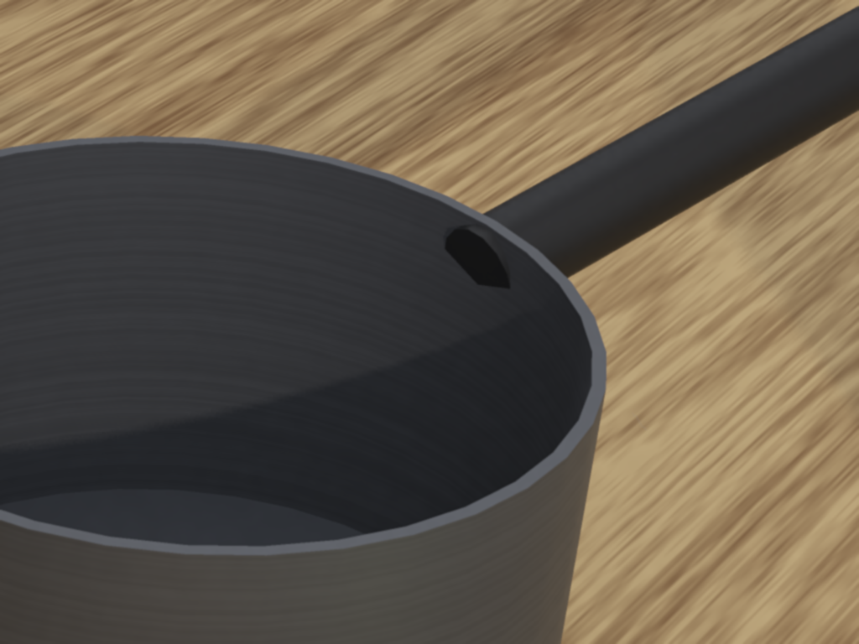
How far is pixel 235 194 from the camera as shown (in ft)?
2.57

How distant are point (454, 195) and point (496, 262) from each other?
8.73 inches

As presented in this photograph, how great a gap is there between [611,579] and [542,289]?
98 mm

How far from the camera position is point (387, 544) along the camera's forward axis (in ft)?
2.12

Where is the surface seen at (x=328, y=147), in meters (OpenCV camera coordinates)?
(-0.029, -0.050, 0.996)

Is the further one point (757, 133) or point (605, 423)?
point (605, 423)

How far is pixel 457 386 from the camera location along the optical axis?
0.78 meters

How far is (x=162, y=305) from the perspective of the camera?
797 mm

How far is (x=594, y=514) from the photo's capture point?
2.750 ft

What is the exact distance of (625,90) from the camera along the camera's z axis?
104.9 centimetres

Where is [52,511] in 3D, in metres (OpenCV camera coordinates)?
(-0.088, 0.044, 0.808)

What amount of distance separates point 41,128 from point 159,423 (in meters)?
0.20

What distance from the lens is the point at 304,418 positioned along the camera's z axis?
2.650 ft

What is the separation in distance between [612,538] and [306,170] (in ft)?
0.40

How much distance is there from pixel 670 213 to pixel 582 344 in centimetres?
7.2

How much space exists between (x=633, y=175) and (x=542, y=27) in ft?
1.02

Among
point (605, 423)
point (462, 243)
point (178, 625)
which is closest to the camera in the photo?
point (178, 625)

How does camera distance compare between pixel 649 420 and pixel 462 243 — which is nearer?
pixel 462 243

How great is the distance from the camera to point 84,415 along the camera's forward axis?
31.76 inches

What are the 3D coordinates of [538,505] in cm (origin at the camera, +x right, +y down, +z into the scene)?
(2.1, 3.6, 67.4)

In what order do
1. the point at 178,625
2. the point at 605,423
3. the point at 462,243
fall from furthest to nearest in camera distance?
1. the point at 605,423
2. the point at 462,243
3. the point at 178,625

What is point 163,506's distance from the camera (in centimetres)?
81.4

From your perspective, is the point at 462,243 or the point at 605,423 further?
the point at 605,423
